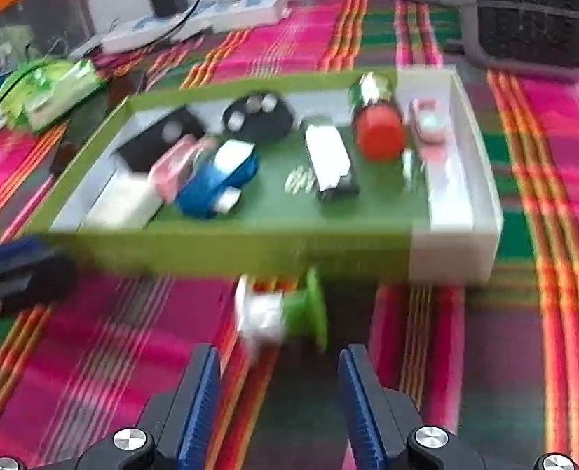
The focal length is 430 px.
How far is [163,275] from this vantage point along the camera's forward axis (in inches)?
8.30

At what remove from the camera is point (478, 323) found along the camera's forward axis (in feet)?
0.539

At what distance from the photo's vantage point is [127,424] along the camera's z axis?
0.158 m

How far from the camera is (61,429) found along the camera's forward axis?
0.159m

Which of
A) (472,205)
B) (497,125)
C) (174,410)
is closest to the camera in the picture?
(174,410)

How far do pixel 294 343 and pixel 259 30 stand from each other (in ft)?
1.320

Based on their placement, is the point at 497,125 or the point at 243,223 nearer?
the point at 243,223

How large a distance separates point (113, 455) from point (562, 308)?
0.177m

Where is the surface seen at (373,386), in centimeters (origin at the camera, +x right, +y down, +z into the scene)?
(2.0, 3.5, 9.5)

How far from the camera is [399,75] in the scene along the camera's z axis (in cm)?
25.4

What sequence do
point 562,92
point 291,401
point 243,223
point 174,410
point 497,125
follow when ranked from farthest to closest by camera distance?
point 562,92 > point 497,125 > point 243,223 > point 291,401 > point 174,410

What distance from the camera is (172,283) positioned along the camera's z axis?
0.685 feet

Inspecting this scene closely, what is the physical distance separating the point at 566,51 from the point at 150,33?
47.0 centimetres

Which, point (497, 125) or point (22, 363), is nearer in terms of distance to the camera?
point (22, 363)

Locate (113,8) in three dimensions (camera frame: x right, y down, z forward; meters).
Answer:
(-0.298, -0.392, 0.625)

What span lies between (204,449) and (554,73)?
346 mm

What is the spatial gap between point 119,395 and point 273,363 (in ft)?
0.229

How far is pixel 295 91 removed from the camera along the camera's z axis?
0.277 m

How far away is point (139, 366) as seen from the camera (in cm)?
17.8

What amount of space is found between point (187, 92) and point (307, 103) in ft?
0.283

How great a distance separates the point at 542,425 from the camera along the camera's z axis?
5.06 inches

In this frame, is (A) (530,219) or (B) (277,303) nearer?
(B) (277,303)

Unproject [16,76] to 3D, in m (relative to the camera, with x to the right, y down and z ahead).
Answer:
(-0.304, -0.181, 0.390)
